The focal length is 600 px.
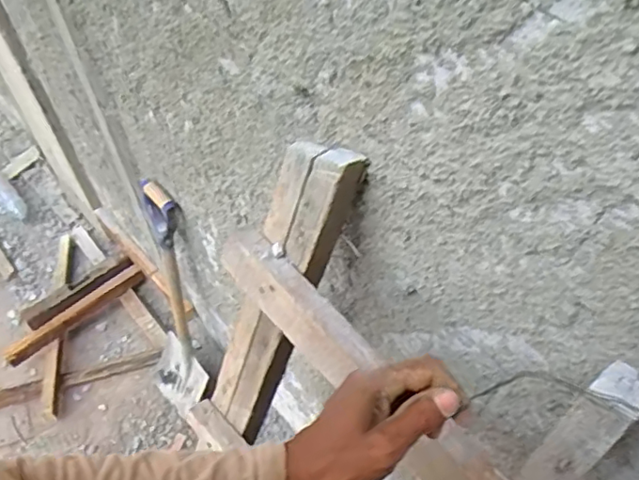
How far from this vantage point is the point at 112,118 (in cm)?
120.8

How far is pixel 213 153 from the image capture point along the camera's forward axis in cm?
95.7

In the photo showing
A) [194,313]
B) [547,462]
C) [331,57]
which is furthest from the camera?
[194,313]

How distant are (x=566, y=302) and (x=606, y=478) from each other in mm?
211

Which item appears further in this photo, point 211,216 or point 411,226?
point 211,216

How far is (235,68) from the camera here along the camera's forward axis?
75.1 centimetres

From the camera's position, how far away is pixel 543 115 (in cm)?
44.9

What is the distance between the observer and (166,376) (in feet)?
5.93

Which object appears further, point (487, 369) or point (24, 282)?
point (24, 282)

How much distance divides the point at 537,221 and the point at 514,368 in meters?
0.21

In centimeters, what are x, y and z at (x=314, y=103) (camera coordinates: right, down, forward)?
(-0.7, -14.8, 67.0)

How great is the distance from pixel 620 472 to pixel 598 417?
0.467 ft

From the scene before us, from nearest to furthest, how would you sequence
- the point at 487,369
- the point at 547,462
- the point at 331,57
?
the point at 547,462
the point at 331,57
the point at 487,369

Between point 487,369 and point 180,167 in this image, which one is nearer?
point 487,369

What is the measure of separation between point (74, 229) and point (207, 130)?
1.33 metres

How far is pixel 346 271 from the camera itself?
2.803 ft

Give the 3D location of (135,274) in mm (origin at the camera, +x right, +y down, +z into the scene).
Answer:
(-600, 114, 1907)

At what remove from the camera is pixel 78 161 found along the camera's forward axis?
5.620 ft

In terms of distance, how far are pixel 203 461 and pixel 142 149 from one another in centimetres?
93.9

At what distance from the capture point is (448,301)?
0.68m

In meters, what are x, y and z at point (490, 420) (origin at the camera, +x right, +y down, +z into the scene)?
(0.215, 0.229, 0.754)

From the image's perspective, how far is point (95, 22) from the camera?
39.52 inches

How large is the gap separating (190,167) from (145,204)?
287 mm
